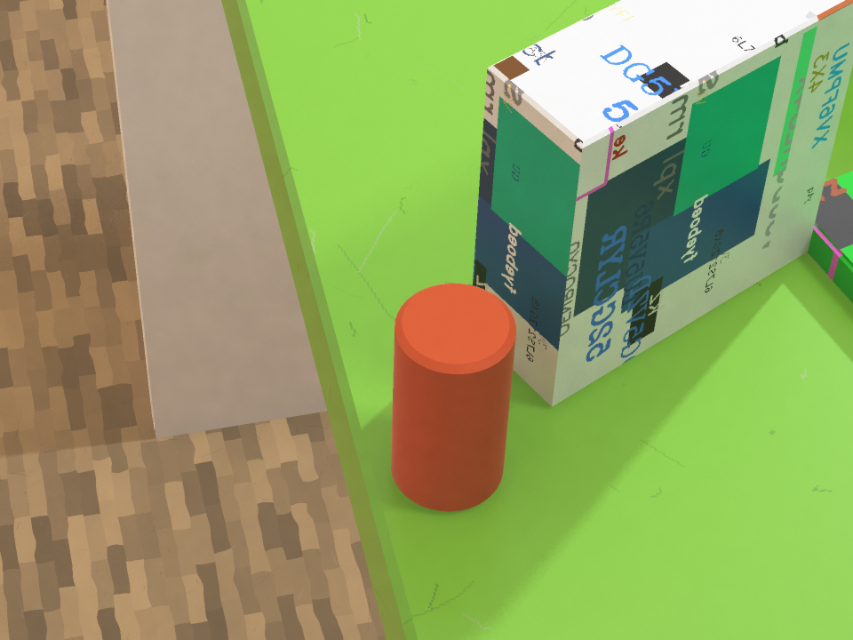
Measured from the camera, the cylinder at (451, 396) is 408 mm away.
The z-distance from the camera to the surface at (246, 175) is 1180 mm.
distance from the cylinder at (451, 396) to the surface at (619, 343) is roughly 64 mm
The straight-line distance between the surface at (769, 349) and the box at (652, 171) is 70 mm.
